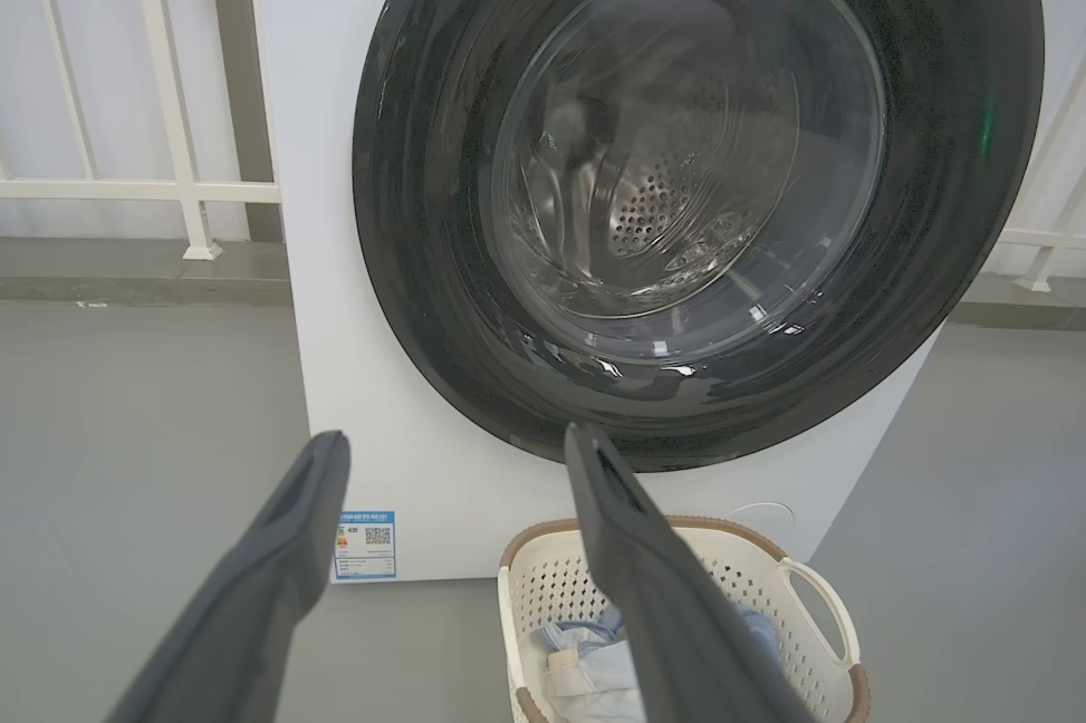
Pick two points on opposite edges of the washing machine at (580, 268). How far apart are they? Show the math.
Real span ≈ 52.1 cm
Edges: (290, 268), (978, 268)
Span in pixels = 978 - 290 = 688 px
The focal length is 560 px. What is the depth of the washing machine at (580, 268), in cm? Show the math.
Depth = focal length · real span / span in pixels = 560 · 52.1 / 688 = 42.4 cm
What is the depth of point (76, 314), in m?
1.116
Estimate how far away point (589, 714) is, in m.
0.472
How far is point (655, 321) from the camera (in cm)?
50.4
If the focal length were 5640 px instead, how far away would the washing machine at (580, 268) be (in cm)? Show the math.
Depth = focal length · real span / span in pixels = 5640 · 52.1 / 688 = 427.1 cm
